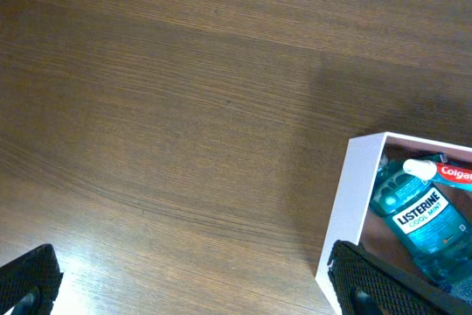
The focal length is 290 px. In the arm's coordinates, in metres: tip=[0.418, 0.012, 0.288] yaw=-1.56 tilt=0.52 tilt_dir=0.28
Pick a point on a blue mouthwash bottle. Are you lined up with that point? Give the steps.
Blue mouthwash bottle: pixel (433, 230)
Spot straight below the gripper: (230, 191)
Error right in the picture ≈ 0.230 m
Error up in the picture ≈ -0.036 m
Picture right, in the arm's axes = (cos(yaw), sin(yaw)) = (cos(-1.56), sin(-1.56)) = (0.011, -1.000)
Picture up, in the arm's axes = (-sin(yaw), cos(yaw)) = (1.000, 0.011)
Move = error right × picture right + error up × picture up = 0.230 × (0.011, -1.000) + (-0.036) × (1.000, 0.011) = (-0.033, -0.230) m
Goal = tip + move = (0.418, 0.012) + (-0.033, -0.230) = (0.385, -0.218) m
Length of the move = √((-0.033)² + (-0.230)²) = 0.232 m
Lined up (within 0.02 m)? 0.232 ≥ 0.02, so no
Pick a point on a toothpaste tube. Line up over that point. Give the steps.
Toothpaste tube: pixel (458, 178)
Spot straight below the gripper: (230, 191)
Error right in the picture ≈ 0.244 m
Error up in the picture ≈ 0.023 m
Picture right, in the arm's axes = (cos(yaw), sin(yaw)) = (cos(-1.56), sin(-1.56)) = (0.011, -1.000)
Picture up, in the arm's axes = (-sin(yaw), cos(yaw)) = (1.000, 0.011)
Move = error right × picture right + error up × picture up = 0.244 × (0.011, -1.000) + 0.023 × (1.000, 0.011) = (0.026, -0.244) m
Goal = tip + move = (0.418, 0.012) + (0.026, -0.244) = (0.444, -0.232) m
Length of the move = √(0.026² + (-0.244)²) = 0.245 m
Lined up before moving (within 0.02 m)? 0.245 ≥ 0.02, so no
